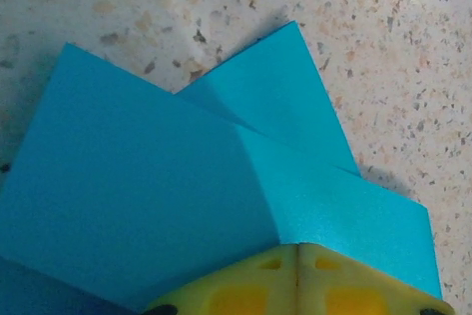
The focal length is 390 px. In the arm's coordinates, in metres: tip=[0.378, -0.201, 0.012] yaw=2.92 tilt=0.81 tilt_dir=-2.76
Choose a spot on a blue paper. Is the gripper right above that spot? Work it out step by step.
Blue paper: pixel (135, 193)
Going straight down, the gripper lands at: (288, 262)
Offset right in the image ≈ -0.036 m
Offset up in the image ≈ 0.023 m
Image right, in the arm's axes = (cos(yaw), sin(yaw)) = (cos(2.92), sin(2.92)) = (-0.976, 0.220)
Image up, in the arm's axes = (-sin(yaw), cos(yaw)) = (-0.220, -0.976)
Move = offset right × image right + offset up × image up = -0.036 × (-0.976, 0.220) + 0.023 × (-0.220, -0.976) = (0.030, -0.030) m
Target = tip + move = (0.378, -0.201) + (0.030, -0.030) = (0.408, -0.231) m
Distance to move = √(0.030² + (-0.030)²) = 0.042 m
Lined up (within 0.02 m)? 0.042 ≥ 0.02, so no
